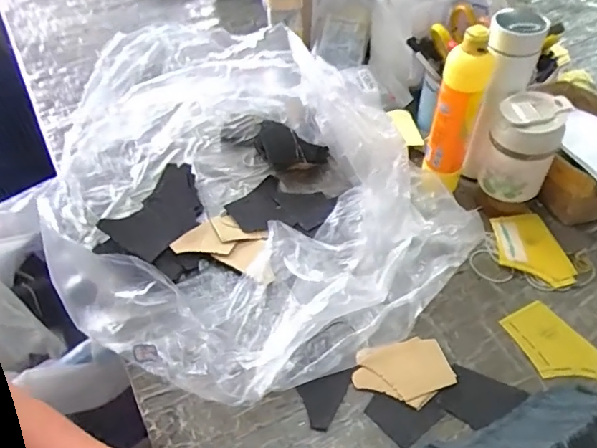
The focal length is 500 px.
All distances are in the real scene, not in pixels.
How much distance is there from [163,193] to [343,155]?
255 millimetres

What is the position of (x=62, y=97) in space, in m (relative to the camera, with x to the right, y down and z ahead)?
(-0.404, -0.216, 0.858)

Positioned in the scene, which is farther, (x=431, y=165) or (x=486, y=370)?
(x=431, y=165)

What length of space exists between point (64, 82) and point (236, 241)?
489mm

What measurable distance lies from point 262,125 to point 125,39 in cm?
22.2

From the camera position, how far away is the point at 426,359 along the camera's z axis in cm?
54.5

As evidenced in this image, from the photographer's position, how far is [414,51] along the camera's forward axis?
0.719 meters

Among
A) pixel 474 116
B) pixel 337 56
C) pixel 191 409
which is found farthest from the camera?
pixel 337 56

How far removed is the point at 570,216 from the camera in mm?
672

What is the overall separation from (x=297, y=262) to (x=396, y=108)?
1.218 feet

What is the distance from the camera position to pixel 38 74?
900mm

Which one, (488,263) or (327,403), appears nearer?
(327,403)

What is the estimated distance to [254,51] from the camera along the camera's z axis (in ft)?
2.141

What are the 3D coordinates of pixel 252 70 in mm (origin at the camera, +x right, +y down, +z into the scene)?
(-60, -200, 655)

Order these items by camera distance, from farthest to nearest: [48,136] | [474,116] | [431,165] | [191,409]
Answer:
[48,136] → [431,165] → [474,116] → [191,409]

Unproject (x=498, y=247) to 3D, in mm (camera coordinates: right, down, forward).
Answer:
(257, 30, 646)

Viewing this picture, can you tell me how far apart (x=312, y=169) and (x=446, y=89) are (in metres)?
0.222

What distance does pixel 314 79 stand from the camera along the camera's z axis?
59.1 centimetres

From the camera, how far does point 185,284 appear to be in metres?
0.609

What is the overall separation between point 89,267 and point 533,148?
1.792 ft

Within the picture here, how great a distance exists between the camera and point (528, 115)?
0.596 meters

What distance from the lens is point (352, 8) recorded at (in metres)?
0.866

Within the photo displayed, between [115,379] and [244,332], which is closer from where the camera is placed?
[244,332]
